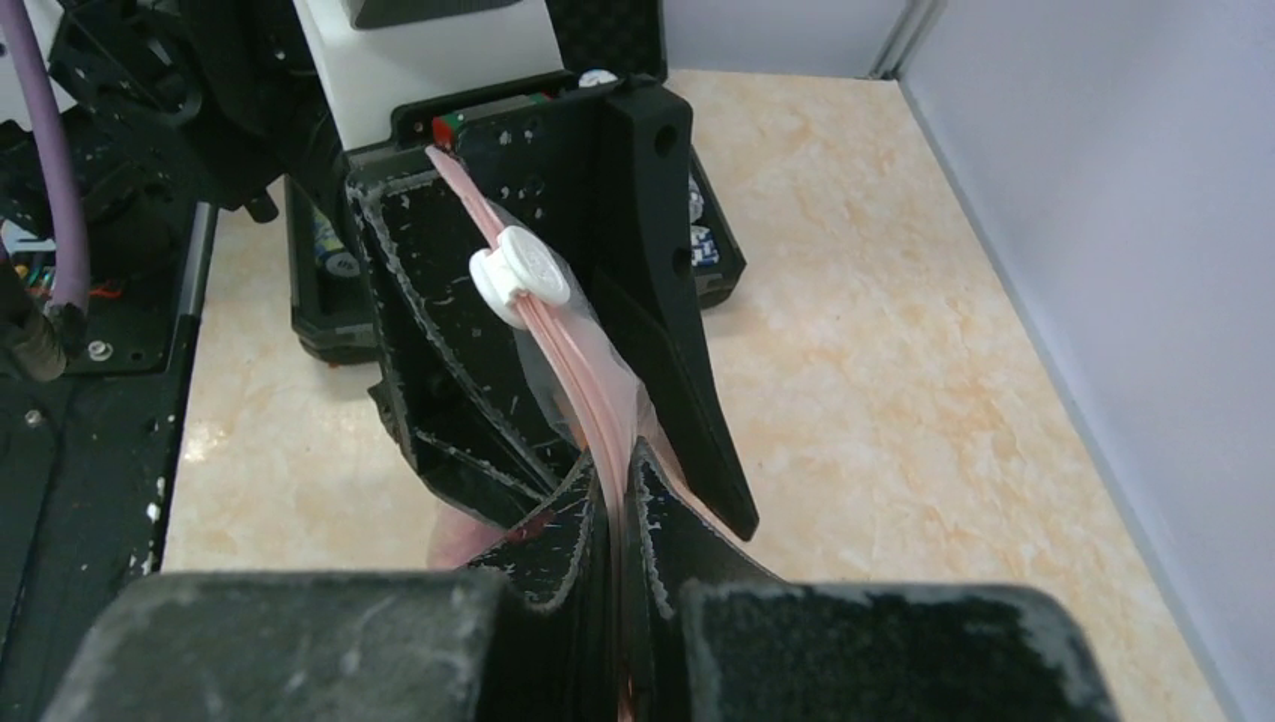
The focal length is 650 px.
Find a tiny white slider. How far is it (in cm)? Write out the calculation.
Position in the image: (516, 269)
Edges: (487, 301), (551, 253)
Size in the image = sqrt((551 - 487)^2 + (301 - 253)^2) = 80 px
Actual size ≈ 1.6 cm
Distance = focal length * actual size / size in the image = 650 * 1.6 / 80 = 13.0 cm
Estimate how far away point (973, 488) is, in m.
0.521
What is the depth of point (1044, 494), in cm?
53.0
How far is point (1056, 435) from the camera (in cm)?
56.2
